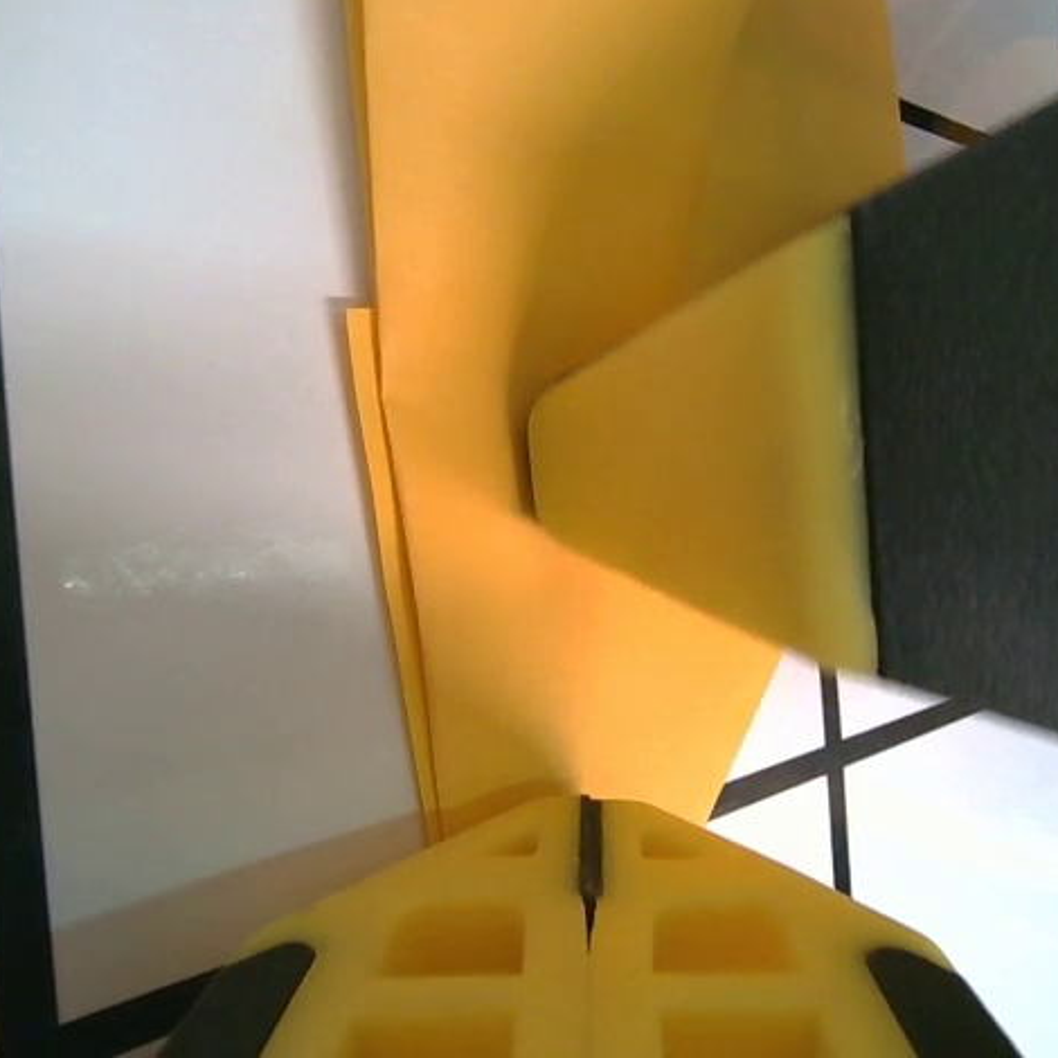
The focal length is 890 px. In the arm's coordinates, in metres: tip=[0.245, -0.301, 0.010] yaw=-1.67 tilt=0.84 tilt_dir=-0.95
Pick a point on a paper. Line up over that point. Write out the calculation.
Paper: pixel (584, 205)
Spot straight below the gripper: (559, 836)
Offset right in the image ≈ 0.002 m
Offset up in the image ≈ 0.071 m
Image right, in the arm's axes = (cos(yaw), sin(yaw)) = (cos(-1.67), sin(-1.67)) = (-0.099, -0.995)
Image up, in the arm's axes = (-sin(yaw), cos(yaw)) = (0.995, -0.099)
Move = offset right × image right + offset up × image up = 0.002 × (-0.099, -0.995) + 0.071 × (0.995, -0.099) = (0.070, -0.009) m
Goal = tip + move = (0.245, -0.301) + (0.070, -0.009) = (0.315, -0.310) m
Length of the move = √(0.070² + (-0.009)²) = 0.071 m
Lined up already (within 0.02 m)? 0.071 ≥ 0.02, so no
